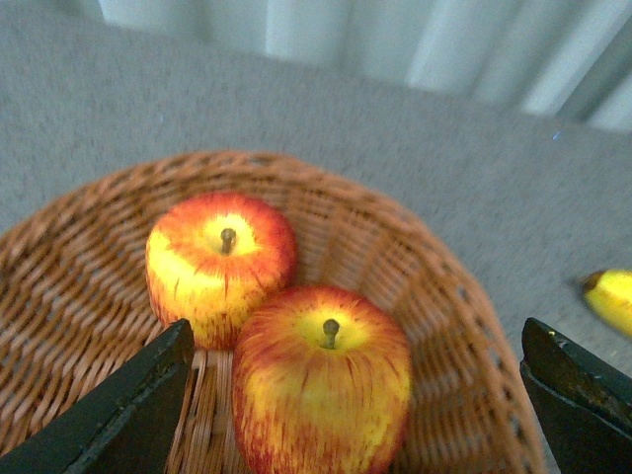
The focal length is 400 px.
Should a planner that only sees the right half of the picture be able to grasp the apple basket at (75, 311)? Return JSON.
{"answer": "no"}

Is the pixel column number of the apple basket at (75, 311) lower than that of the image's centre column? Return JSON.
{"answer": "yes"}

